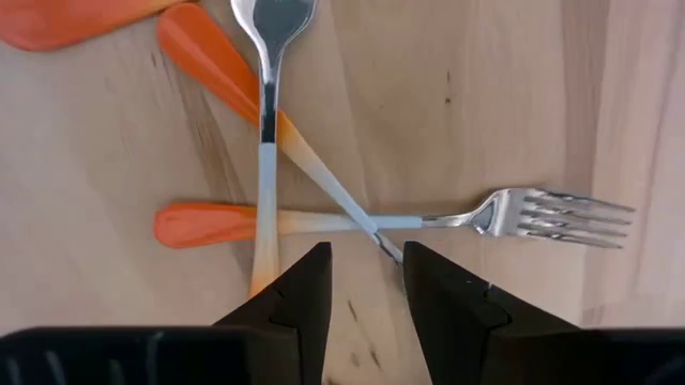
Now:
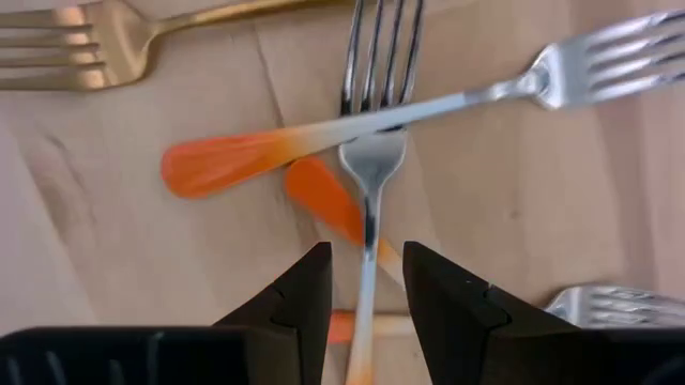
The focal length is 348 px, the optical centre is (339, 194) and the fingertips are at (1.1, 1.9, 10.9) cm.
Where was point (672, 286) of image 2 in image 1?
[606, 187]
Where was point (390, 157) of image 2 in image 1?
[297, 14]
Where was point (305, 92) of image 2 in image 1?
out of view
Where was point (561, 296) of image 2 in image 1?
[491, 198]
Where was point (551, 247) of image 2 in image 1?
[487, 142]
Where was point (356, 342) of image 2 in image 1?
[259, 241]
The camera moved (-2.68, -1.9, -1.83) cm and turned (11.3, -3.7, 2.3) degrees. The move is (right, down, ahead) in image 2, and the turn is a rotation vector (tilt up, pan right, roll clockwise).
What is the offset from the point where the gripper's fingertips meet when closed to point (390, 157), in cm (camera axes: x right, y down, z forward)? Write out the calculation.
In image 1: (297, 14)
Lens distortion: small
With the camera's turn undone = (297, 14) rotated by (-11.3, 3.7, -2.3) degrees = (317, 96)
Parallax in x = 317 - 390 = -73 px
Pixels from centre = 317 - 339 = -22 px
Depth = (focal length × move right - pixels from centre × move ahead) / parallax = (348 × (-2.68) - (-22) × (-1.83)) / (-73) = (-932.64 - 40.26) / (-73) = -972.9 / (-73) = 13.3 cm
Right of the camera = (x - centre x) × depth / focal length = (390 - 339) × 13.3 / 348 = 1.9 cm
Down from the camera = (y - centre y) × depth / focal length = (157 - 194) × 13.3 / 348 = -1.4 cm
Offset = (right, down, depth) - fingertips = (1.9, -1.4, 13.3) - (1.1, 1.9, 10.9) = (0.8, -3.3, 2.4) cm
Is that point where the fingertips would close? no
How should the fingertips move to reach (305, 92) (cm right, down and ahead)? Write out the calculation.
In image 1: out of view, so can't triangulate
Estimated depth ≈ 12.5 cm
Right of the camera = (x - centre x) × depth / focal length = (305 - 339) × 12.5 / 348 = -1.2 cm
Down from the camera = (y - centre y) × depth / focal length = (92 - 194) × 12.5 / 348 = -3.7 cm
Offset = (right, down, depth) - fingertips = (-1.2, -3.7, 12.5) - (1.1, 1.9, 10.9) = (-2.3, -5.6, 1.6) cm
Is that point where the fingertips would close? no
